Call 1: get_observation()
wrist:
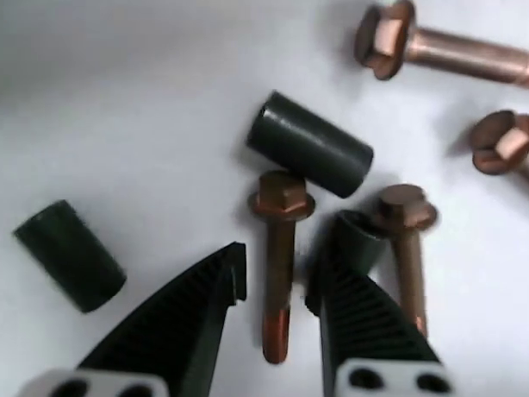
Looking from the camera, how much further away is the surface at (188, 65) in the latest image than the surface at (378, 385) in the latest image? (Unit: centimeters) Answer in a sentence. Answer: With the surface at (378, 385) in the latest image set to zero depth, the surface at (188, 65) in the latest image sits at 4.3 cm.
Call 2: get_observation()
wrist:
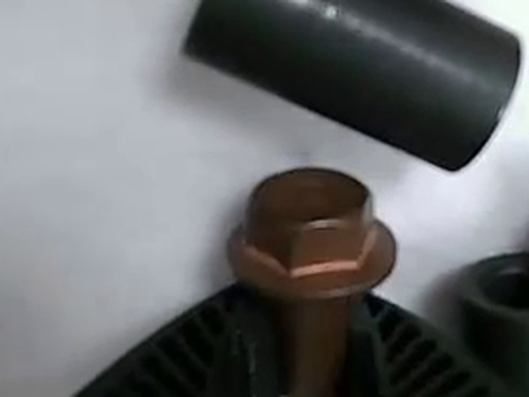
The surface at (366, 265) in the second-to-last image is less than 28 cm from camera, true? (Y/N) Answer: Y
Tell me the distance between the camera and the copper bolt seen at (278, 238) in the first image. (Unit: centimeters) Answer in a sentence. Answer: The estimated depth of the copper bolt seen at (278, 238) in the first image from the camera is 12.7 cm.
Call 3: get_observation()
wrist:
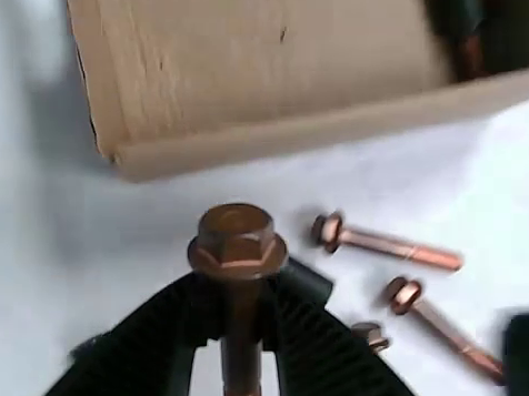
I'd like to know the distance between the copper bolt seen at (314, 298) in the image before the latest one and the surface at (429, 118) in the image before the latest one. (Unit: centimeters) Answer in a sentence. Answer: Measured point to point, the copper bolt seen at (314, 298) in the image before the latest one and the surface at (429, 118) in the image before the latest one are 2.8 cm apart.
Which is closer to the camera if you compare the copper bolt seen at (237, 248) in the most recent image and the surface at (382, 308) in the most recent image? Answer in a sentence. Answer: Between the copper bolt seen at (237, 248) in the most recent image and the surface at (382, 308) in the most recent image, the lens is nearest to the copper bolt seen at (237, 248) in the most recent image.
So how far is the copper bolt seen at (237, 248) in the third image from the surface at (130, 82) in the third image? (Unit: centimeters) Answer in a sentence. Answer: distance from the copper bolt seen at (237, 248) in the third image to the surface at (130, 82) in the third image is roughly 15.5 cm
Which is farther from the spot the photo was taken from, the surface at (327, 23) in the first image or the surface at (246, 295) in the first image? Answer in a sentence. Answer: When the surface at (327, 23) in the first image and the surface at (246, 295) in the first image are compared by camera distance, the farther is the surface at (246, 295) in the first image.
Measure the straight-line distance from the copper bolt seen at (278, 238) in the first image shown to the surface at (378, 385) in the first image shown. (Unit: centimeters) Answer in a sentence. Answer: The vector from the copper bolt seen at (278, 238) in the first image shown to the surface at (378, 385) in the first image shown has a length of 6.1 cm.
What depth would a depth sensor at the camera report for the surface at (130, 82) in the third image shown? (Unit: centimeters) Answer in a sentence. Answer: The distance from the camera to the surface at (130, 82) in the third image shown is 23.3 cm.
